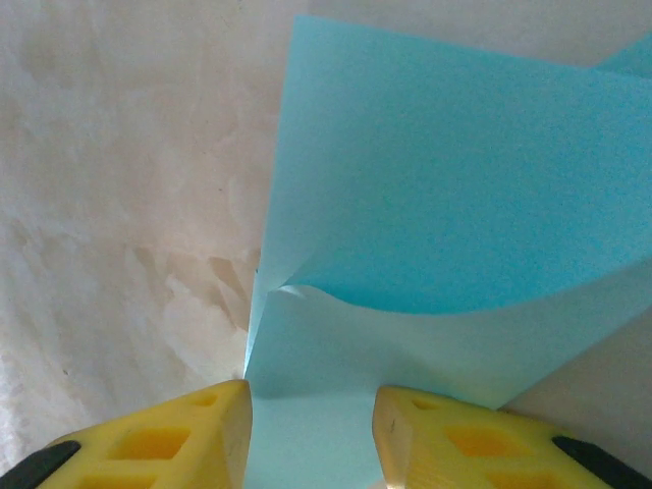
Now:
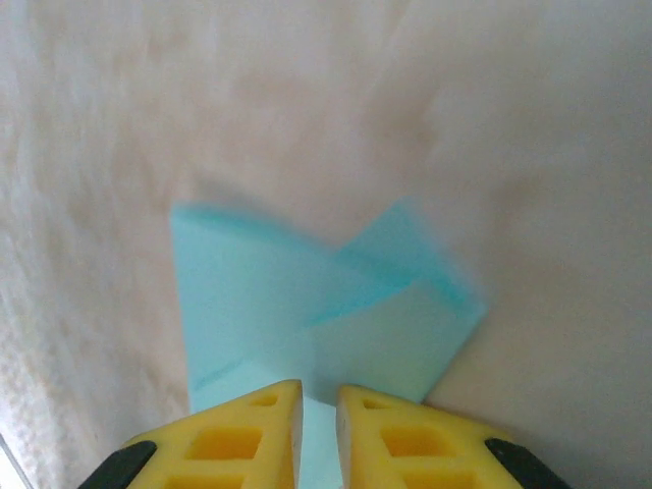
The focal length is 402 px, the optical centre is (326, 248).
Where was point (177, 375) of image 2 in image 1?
[188, 238]
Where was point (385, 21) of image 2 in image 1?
out of view
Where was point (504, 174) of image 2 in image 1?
out of view
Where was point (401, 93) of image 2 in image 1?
out of view
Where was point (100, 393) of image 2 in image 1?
[71, 307]
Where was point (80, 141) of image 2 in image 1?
out of view
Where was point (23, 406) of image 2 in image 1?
out of view
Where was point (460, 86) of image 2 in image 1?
out of view
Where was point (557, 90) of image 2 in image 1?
out of view
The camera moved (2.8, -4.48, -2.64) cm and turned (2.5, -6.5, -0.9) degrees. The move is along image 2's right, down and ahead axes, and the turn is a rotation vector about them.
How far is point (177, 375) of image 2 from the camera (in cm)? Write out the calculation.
Same point in image 1: (188, 238)
Lens distortion: small
Without the rotation = (188, 238) rotated by (-2.5, 6.5, 0.9) degrees = (237, 254)
Disparity in y = 254 - 375 = -121 px
Pixels from centre = 254 - 248 = 6 px
Depth = (focal length * move down - pixels from centre * move ahead) / disparity = (402 * (-4.48) - 6 * (-2.64)) / (-121) = (-1800.96 - (-15.84)) / (-121) = -1785.12 / (-121) = 14.8 cm
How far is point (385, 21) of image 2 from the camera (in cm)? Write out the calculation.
Same point in image 1: out of view, so can't triangulate
Depth: about 6.6 cm
